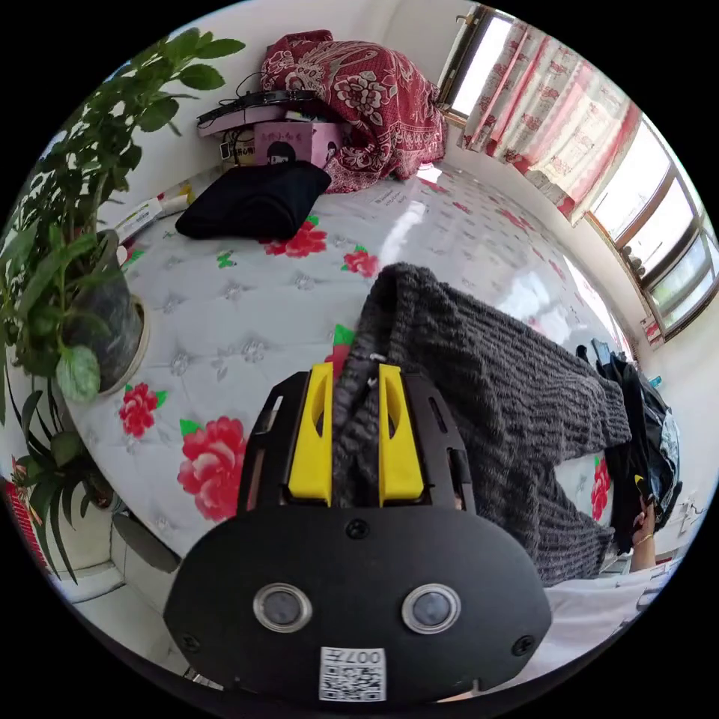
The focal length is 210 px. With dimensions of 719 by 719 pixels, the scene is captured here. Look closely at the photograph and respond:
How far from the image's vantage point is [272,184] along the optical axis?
0.853ft

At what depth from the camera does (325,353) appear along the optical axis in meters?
0.26

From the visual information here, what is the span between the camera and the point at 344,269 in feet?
1.07

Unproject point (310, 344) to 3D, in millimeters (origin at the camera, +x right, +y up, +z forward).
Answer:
(-68, 25, 260)

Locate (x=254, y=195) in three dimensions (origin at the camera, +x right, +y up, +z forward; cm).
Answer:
(-17.7, 27.4, 24.6)

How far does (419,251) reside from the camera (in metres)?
0.40

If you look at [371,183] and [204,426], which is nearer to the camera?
[204,426]

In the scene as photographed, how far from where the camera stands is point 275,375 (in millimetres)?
235

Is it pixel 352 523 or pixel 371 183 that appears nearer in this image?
pixel 352 523

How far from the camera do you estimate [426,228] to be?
1.510 ft

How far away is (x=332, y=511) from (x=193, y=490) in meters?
0.23

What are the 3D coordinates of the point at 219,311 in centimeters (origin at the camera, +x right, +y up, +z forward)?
(-20.3, 7.6, 25.0)

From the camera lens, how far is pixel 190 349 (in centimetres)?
22.1

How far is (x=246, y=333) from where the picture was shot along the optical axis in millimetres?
247

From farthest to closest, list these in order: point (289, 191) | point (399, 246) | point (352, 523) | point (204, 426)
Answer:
point (399, 246) → point (289, 191) → point (204, 426) → point (352, 523)

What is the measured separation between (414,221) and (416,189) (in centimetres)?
29.2

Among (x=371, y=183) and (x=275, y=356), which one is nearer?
(x=275, y=356)

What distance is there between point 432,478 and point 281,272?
1.097ft

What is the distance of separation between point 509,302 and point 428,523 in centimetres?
53.8

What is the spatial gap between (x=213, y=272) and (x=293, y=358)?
0.707 ft

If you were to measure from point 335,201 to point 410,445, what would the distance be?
0.56 m

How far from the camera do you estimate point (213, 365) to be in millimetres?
221

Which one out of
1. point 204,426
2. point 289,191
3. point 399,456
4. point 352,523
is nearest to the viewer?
point 352,523
